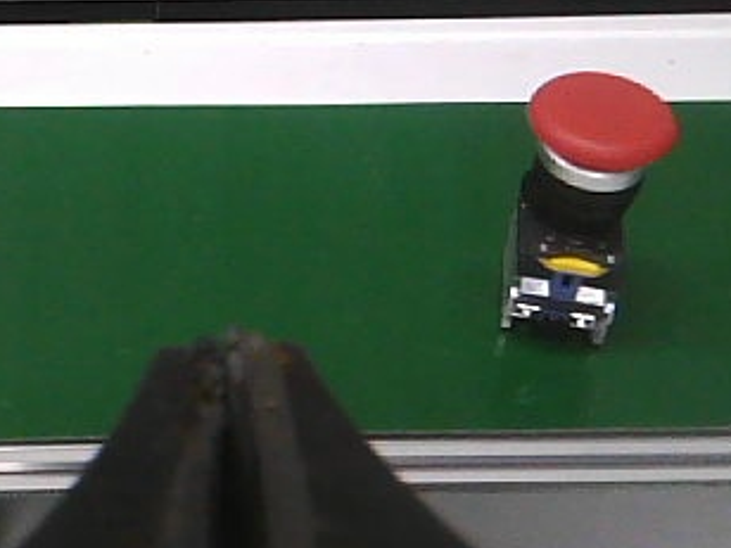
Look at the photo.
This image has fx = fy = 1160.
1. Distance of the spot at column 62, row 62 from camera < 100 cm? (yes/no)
yes
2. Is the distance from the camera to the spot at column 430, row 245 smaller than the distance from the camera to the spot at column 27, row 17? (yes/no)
yes
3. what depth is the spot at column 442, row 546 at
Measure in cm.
7.8 cm
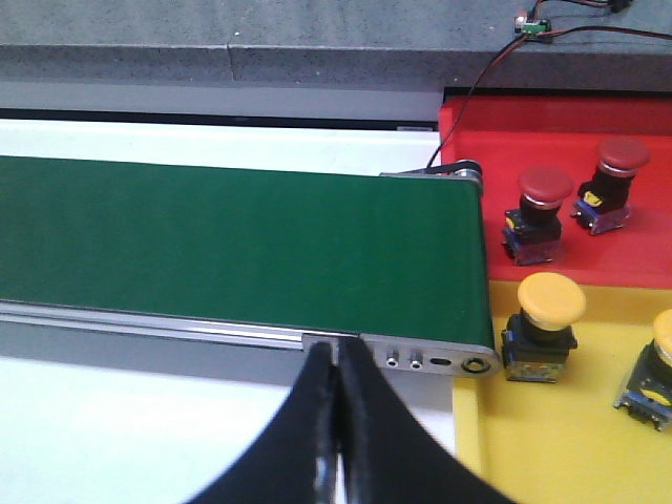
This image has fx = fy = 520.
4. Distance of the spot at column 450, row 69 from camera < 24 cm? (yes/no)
no
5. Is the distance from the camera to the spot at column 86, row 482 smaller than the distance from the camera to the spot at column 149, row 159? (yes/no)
yes
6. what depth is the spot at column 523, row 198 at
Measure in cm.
38.6 cm
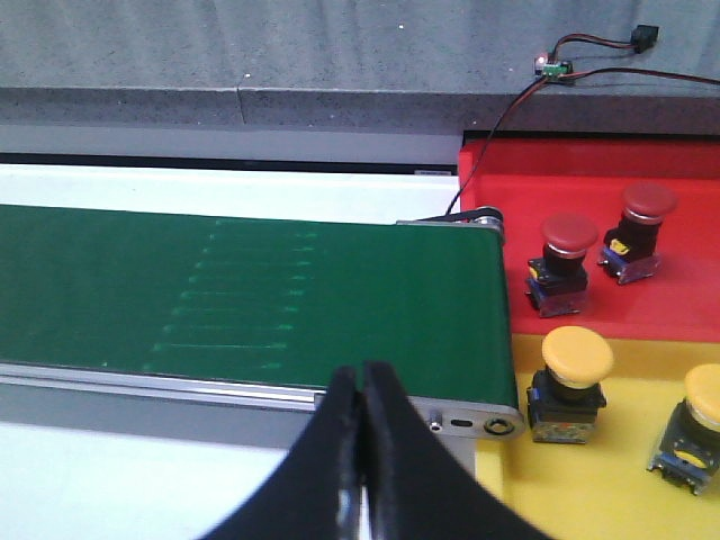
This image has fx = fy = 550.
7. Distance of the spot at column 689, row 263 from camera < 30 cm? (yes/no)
no
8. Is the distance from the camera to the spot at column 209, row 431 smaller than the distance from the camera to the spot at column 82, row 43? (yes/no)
yes
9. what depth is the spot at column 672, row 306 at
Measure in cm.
43.1 cm
